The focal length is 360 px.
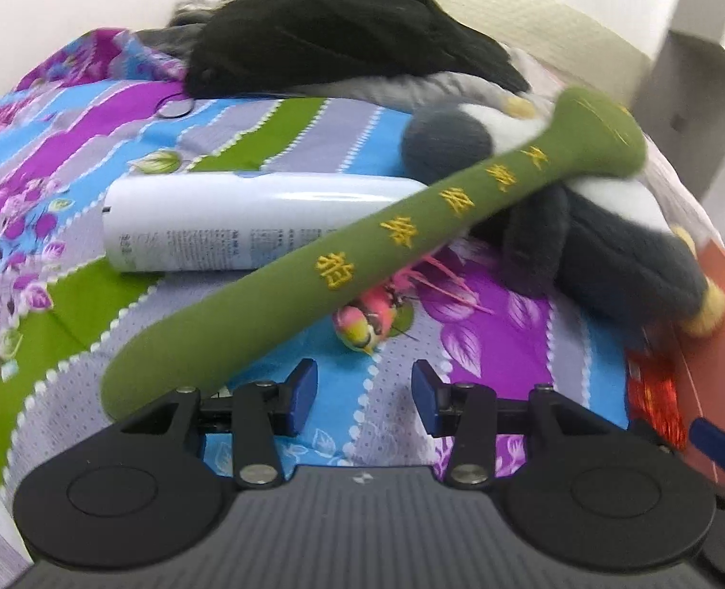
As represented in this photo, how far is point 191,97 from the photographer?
0.381 meters

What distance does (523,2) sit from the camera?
1.144m

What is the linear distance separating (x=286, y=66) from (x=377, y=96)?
12.6 cm

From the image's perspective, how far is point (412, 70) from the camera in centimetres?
41.4

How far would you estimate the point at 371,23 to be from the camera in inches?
13.81

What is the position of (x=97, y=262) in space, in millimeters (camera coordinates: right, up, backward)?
(-169, 19, -182)

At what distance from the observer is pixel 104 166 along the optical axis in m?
0.239

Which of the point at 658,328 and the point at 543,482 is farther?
the point at 658,328

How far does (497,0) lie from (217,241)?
1829mm

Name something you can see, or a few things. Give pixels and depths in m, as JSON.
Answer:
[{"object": "white bottle", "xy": [251, 223], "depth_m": 0.185}, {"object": "long green plush stick", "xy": [318, 267], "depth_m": 0.154}, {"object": "black garment", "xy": [328, 37], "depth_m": 0.357}, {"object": "bed", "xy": [79, 176], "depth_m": 0.225}]

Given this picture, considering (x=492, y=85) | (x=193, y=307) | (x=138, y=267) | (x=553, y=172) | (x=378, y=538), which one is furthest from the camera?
(x=492, y=85)

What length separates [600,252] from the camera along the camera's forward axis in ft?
0.697

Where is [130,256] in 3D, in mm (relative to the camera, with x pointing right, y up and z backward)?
(-133, 21, -173)

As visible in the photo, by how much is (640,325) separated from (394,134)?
32.2cm

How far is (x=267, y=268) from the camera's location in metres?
0.154

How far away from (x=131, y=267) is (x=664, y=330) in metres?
0.436

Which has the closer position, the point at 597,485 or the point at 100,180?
the point at 597,485

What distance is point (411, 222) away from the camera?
170 mm
